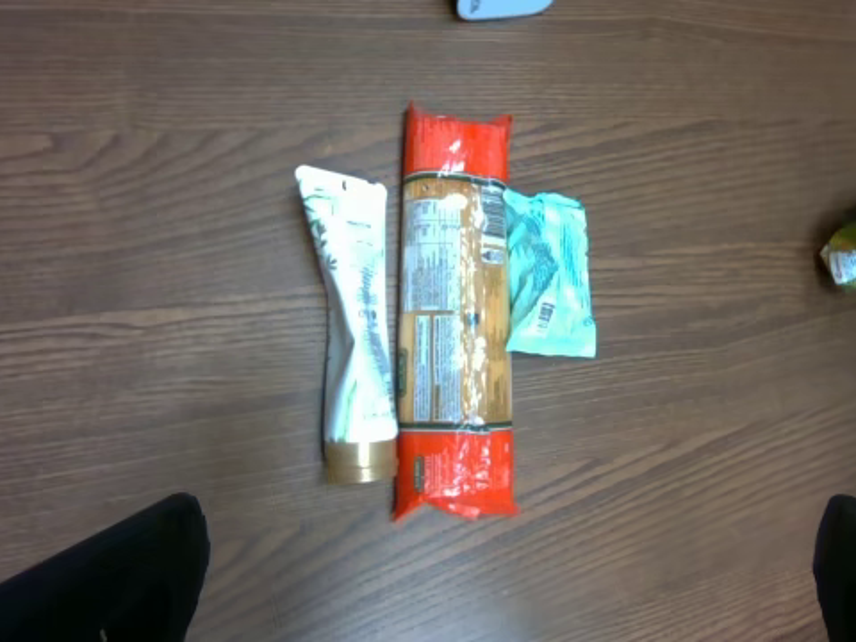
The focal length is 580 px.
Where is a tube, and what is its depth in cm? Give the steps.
Position in the image: (343, 198)
Endpoints: (340, 175), (371, 480)
Size in pixels = sqrt((371 - 340)**2 + (480 - 175)**2) = 307 px
True size ~ 20.9 cm
Distance = focal length * true size / size in pixels = 580 * 20.9 / 307 = 39.5 cm
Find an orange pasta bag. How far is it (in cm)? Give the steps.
Position in the image: (453, 359)
Endpoints: (455, 120), (455, 512)
Size in pixels = 512 - 120 = 392 px
True size ~ 28.4 cm
Distance = focal length * true size / size in pixels = 580 * 28.4 / 392 = 42.0 cm
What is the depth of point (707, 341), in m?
0.513
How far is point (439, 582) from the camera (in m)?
0.420
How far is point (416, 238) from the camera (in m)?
0.416
